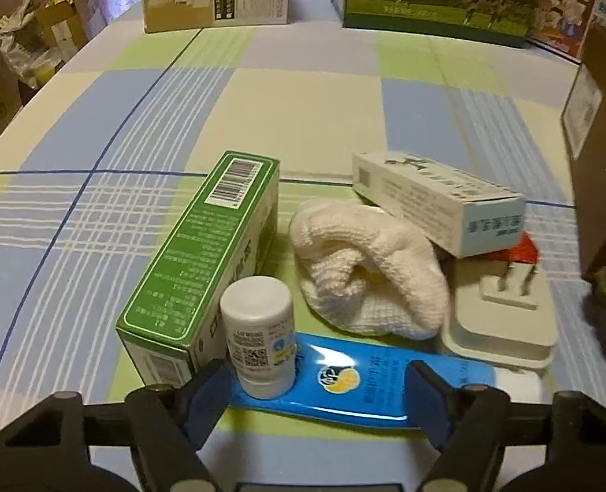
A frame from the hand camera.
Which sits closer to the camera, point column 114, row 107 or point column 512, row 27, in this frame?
Point column 114, row 107 is closest.

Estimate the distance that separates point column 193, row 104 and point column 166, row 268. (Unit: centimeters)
Around 23.6 cm.

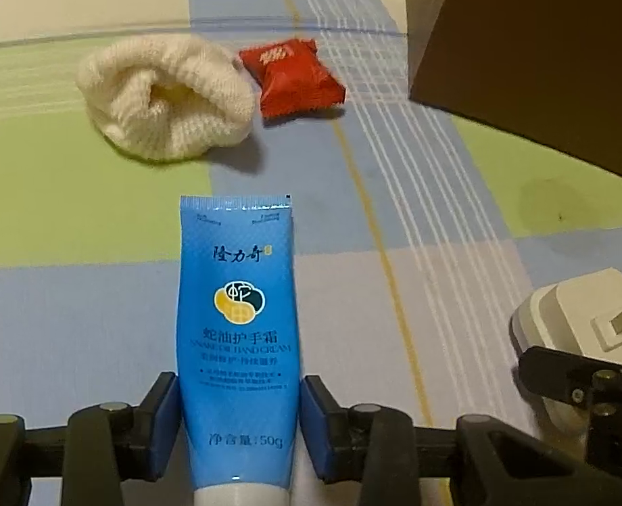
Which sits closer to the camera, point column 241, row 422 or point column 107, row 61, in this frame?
Point column 241, row 422 is closest.

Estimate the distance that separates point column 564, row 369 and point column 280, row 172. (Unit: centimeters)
Around 15.2 cm.

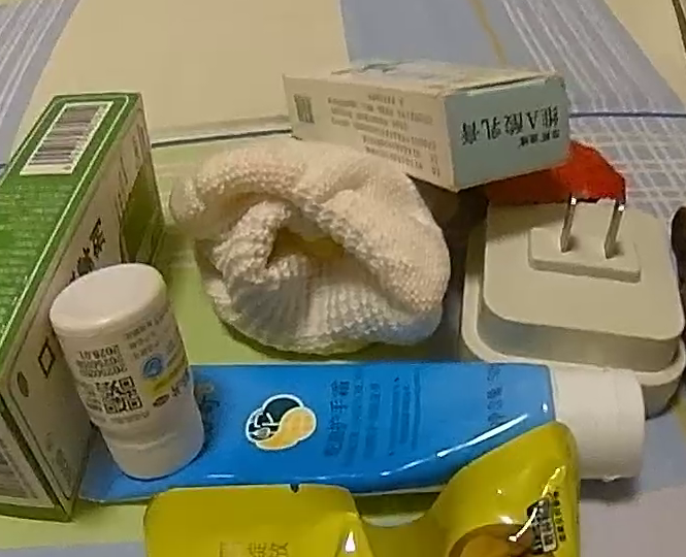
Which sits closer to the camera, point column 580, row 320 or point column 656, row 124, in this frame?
Point column 580, row 320 is closest.

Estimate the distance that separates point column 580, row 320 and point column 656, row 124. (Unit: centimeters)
Around 15.7 cm.

